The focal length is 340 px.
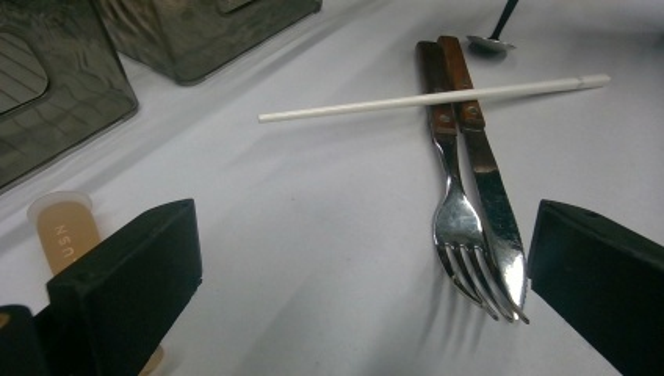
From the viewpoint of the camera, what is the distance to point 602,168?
19.0cm

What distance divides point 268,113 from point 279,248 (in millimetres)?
90

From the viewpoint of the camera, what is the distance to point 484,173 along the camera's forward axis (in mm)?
172

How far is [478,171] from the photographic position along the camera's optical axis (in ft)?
0.564

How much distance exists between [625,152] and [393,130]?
0.453 feet

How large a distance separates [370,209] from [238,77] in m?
0.129

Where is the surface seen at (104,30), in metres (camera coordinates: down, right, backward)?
(-0.074, -0.107, -0.159)

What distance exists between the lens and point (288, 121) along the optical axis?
0.197 metres

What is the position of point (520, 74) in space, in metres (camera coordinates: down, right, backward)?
(-0.083, 0.137, -0.246)

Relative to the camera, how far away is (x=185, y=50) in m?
0.197

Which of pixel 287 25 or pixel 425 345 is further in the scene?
pixel 287 25

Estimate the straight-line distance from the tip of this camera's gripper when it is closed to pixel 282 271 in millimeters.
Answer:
48

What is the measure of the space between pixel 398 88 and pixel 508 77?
0.085 m

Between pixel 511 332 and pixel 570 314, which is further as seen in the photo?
pixel 511 332

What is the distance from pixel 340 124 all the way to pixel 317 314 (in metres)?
0.110

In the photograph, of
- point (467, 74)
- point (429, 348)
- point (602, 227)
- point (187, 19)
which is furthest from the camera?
point (467, 74)

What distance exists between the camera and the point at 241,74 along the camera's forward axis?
8.80 inches

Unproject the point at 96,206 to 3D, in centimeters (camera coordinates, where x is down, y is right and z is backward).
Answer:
(0.8, -10.8, -15.4)

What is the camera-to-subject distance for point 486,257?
0.144 metres

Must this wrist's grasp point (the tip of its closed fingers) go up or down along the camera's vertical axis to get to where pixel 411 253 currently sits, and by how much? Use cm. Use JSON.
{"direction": "down", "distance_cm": 2.1}

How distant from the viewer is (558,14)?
314 millimetres

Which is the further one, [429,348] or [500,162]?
[500,162]

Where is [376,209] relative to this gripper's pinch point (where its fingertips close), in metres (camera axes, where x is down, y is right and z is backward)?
(0.003, 0.012, -0.049)

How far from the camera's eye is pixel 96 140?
179 millimetres

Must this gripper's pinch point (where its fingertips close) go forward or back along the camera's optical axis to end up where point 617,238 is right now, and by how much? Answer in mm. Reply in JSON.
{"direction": "back", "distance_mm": 48}

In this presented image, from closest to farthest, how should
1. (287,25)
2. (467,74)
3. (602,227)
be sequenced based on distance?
(602,227) < (467,74) < (287,25)

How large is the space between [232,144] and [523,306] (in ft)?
0.513
